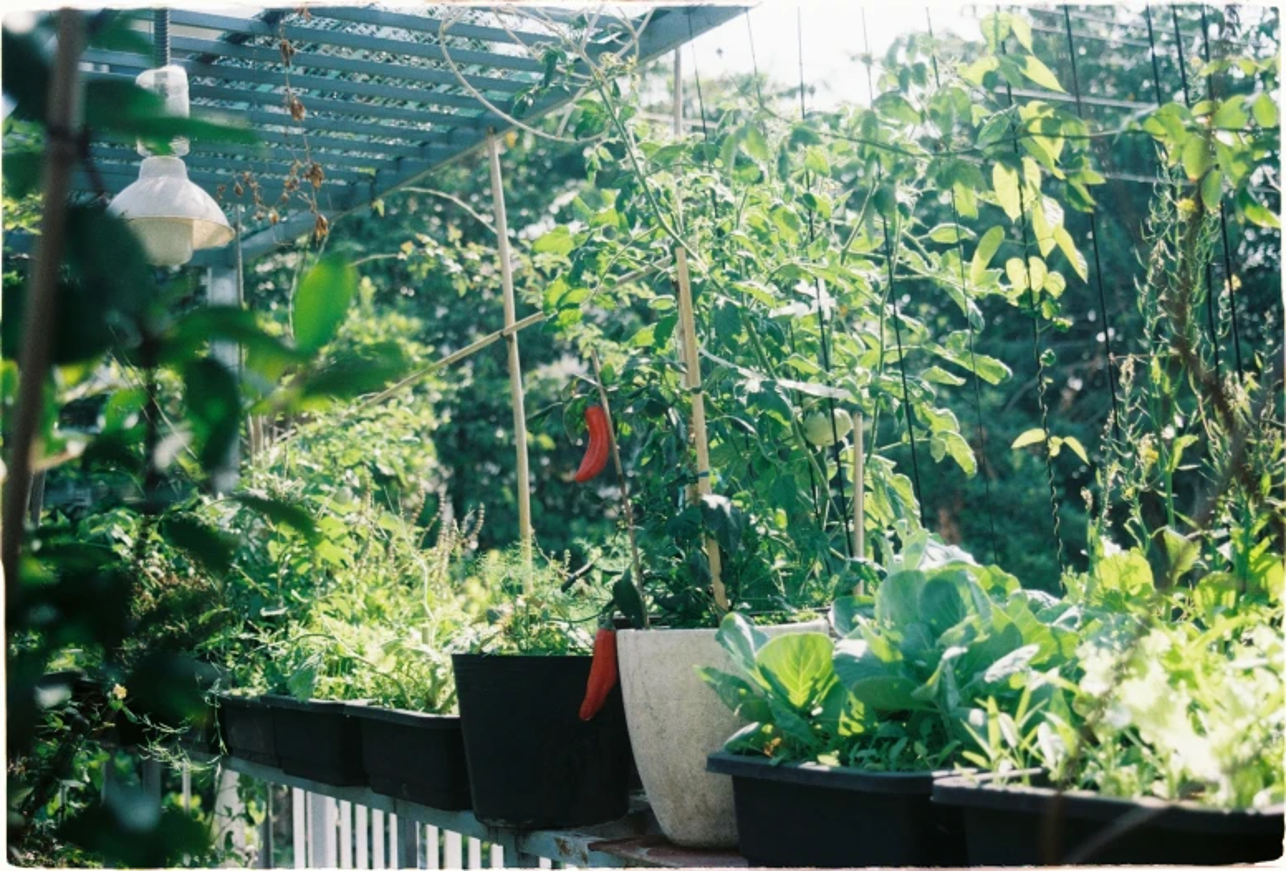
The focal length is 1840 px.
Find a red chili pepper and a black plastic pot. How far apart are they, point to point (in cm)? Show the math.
Red chili pepper: pixel (599, 674), depth ≈ 245.0 cm
Black plastic pot: pixel (540, 742), depth ≈ 250.5 cm
Difference across the image ≈ 12.9 cm
Depth difference = 250.5 - 245.0 = 5.5 cm
Straight-line distance = √(difference across the image² + depth difference²) = √(12.9² + 5.5²) = 14.0 cm
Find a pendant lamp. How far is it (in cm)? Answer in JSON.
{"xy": [169, 189], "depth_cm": 290.6}
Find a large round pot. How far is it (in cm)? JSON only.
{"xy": [682, 727], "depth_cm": 232.3}
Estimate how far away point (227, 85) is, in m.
4.027
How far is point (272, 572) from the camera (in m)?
3.648
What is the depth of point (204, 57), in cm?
386.8
